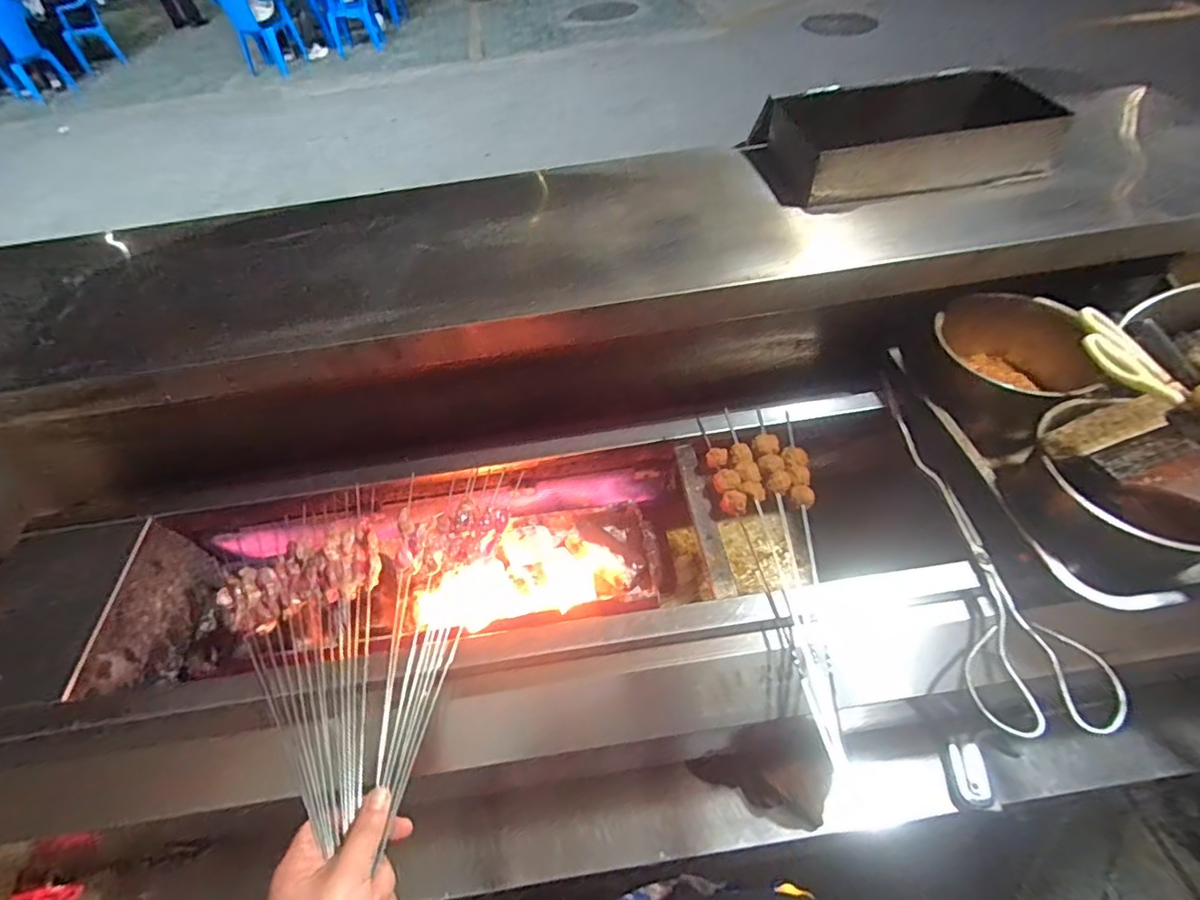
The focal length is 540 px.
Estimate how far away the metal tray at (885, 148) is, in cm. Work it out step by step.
Edge pixels: (748, 161), (1071, 111)
Actual size ≈ 35.8 cm
Size in pixels = sqrt((1071 - 748)^2 + (161 - 111)^2) = 327 px
Depth = focal length * actual size / size in pixels = 540 * 35.8 / 327 = 59.1 cm
